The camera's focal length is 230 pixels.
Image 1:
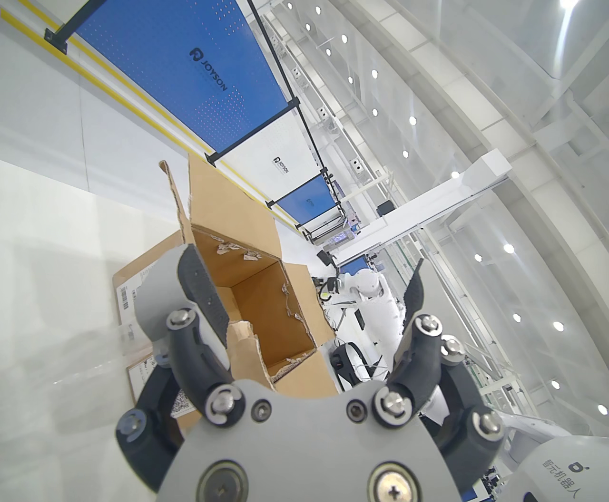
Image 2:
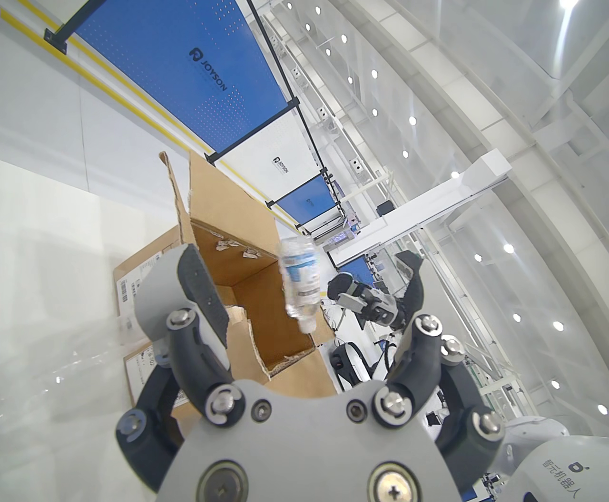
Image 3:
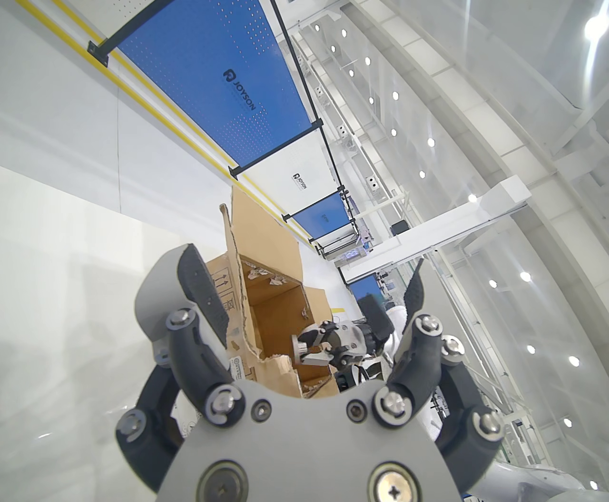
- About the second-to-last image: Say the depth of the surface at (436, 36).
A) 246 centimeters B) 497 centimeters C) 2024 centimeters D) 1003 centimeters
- B
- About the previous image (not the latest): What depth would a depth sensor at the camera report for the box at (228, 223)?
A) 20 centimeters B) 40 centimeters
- B
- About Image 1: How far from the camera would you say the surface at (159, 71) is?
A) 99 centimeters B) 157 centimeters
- B
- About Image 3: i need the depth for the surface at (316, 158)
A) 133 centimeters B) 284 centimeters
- B
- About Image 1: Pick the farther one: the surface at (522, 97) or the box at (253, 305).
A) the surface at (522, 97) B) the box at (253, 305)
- A
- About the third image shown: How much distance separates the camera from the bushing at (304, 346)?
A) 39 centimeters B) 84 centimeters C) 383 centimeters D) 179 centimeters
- A
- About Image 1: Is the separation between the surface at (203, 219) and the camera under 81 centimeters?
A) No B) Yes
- B
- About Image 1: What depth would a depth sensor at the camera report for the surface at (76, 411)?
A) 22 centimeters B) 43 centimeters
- A
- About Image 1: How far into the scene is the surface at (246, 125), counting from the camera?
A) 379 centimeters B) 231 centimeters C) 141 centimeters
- B
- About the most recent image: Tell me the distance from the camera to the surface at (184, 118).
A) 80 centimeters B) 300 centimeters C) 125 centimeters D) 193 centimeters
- D
